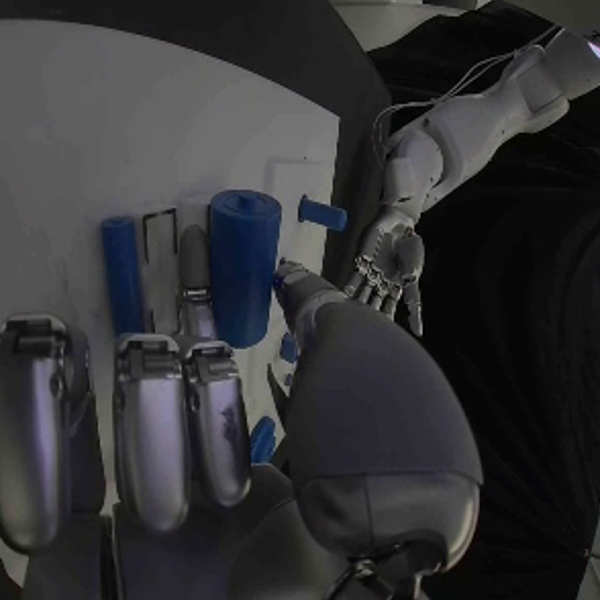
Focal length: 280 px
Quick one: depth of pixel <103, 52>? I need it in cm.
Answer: It's about 7.3 cm away.
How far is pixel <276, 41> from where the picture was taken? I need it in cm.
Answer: About 17.3 cm from the camera.
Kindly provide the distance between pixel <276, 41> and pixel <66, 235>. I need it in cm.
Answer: About 18.0 cm.
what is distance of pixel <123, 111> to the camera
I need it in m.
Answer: I'd estimate 0.090 m.
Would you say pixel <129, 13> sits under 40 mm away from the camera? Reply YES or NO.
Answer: NO
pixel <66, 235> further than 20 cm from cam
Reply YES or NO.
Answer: NO
